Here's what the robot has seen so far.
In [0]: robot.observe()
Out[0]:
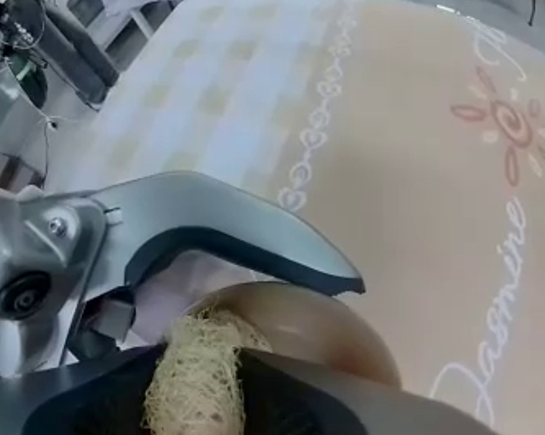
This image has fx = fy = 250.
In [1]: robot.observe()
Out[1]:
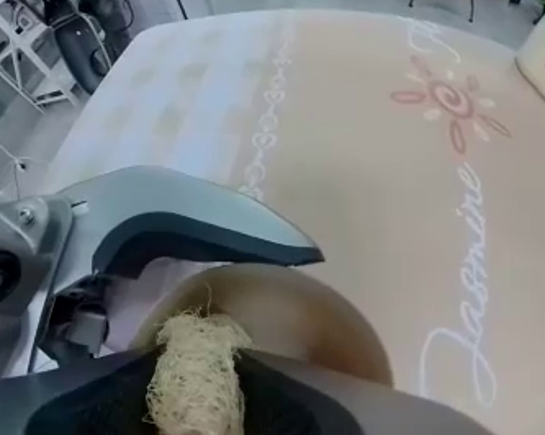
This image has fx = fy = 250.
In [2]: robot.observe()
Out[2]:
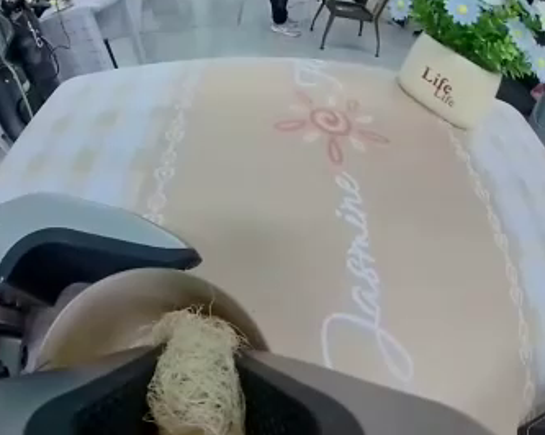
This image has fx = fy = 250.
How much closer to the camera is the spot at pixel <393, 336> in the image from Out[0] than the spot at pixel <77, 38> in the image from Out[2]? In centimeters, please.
73.9

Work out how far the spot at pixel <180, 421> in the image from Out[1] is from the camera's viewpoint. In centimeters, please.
6.9

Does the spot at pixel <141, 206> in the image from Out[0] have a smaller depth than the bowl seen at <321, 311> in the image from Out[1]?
yes

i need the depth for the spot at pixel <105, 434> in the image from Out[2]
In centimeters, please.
5.0

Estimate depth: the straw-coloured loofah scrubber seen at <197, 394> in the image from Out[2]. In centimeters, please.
7.9

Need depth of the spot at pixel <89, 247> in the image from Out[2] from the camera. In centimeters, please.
9.0

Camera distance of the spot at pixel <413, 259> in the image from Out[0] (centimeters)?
15.2

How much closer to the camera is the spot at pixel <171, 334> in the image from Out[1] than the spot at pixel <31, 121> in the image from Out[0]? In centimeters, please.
145.2

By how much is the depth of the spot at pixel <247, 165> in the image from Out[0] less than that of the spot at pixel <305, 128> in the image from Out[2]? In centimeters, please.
6.7

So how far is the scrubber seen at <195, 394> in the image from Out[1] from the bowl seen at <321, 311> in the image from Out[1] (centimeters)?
6.1

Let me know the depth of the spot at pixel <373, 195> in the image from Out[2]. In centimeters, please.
21.4

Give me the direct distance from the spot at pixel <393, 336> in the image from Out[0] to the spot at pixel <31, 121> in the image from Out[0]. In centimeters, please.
284.3

